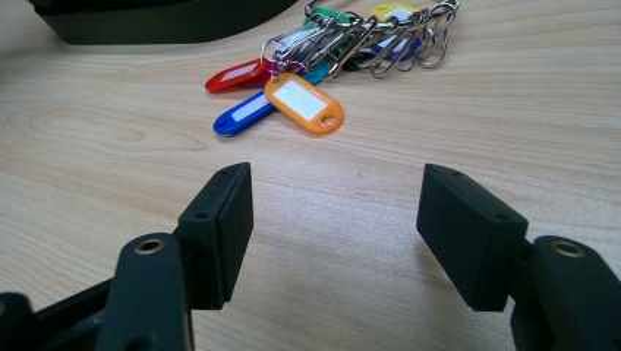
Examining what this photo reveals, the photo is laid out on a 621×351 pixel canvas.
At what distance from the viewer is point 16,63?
0.31 meters

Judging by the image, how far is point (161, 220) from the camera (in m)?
0.15

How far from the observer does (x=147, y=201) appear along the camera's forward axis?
0.16 m

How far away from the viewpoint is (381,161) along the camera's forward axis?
0.452 ft

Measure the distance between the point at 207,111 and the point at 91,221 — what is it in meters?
0.08

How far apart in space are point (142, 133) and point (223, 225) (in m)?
0.15

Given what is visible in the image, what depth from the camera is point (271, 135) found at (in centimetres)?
16.4

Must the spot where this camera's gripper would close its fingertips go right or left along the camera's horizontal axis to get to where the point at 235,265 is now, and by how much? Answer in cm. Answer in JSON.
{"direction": "left", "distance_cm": 2.8}

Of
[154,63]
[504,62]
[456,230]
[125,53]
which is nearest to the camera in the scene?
[456,230]

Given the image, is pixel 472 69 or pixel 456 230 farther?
pixel 472 69

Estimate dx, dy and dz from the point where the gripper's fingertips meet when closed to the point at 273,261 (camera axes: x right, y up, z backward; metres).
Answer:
(-0.023, -0.027, -0.011)

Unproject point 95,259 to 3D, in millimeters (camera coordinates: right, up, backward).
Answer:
(-98, -39, -145)

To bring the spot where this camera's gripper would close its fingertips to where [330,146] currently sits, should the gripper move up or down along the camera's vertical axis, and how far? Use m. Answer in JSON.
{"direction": "up", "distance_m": 0.020}

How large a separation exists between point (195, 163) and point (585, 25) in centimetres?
20.6

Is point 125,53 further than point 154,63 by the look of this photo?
Yes

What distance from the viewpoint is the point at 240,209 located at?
0.09m

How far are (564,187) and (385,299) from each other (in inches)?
2.96

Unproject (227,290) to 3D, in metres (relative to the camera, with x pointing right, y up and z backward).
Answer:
(-0.019, -0.027, -0.075)

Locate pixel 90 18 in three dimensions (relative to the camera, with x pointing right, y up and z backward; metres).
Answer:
(-0.183, 0.131, -0.263)

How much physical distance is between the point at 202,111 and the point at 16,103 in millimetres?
192

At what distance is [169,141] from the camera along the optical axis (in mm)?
181

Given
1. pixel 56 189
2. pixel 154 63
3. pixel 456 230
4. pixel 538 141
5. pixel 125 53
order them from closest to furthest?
1. pixel 456 230
2. pixel 538 141
3. pixel 56 189
4. pixel 154 63
5. pixel 125 53

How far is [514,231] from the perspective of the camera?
0.218 ft

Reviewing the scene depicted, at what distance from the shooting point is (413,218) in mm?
119

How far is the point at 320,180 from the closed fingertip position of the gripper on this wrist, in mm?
28

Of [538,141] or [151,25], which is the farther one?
[151,25]

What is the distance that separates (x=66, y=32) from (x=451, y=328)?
14.91 inches
